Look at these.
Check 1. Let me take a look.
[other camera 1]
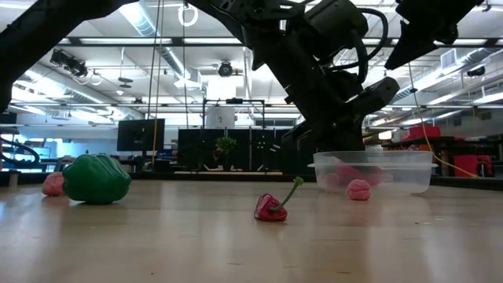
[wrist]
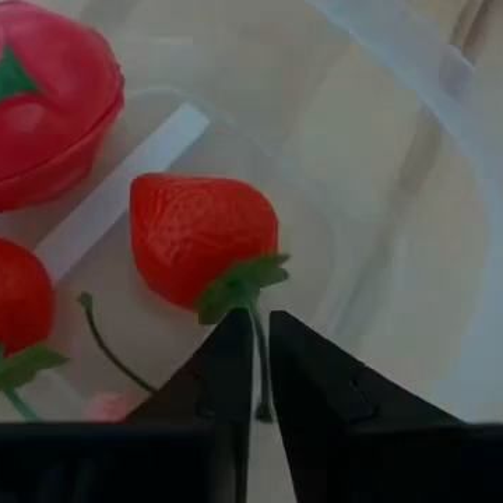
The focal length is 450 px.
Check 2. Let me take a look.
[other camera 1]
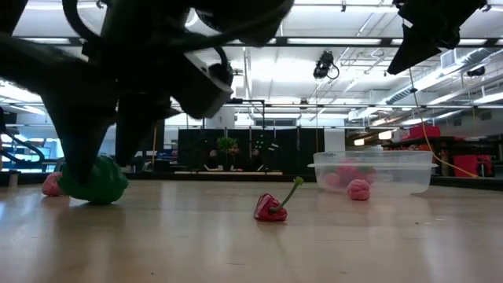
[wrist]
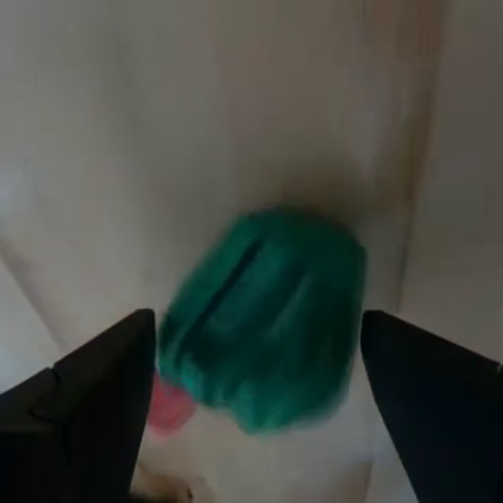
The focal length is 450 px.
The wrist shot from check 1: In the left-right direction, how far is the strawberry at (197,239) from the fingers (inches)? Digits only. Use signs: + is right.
-0.6
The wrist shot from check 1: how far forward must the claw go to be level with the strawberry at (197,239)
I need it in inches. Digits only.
0.5
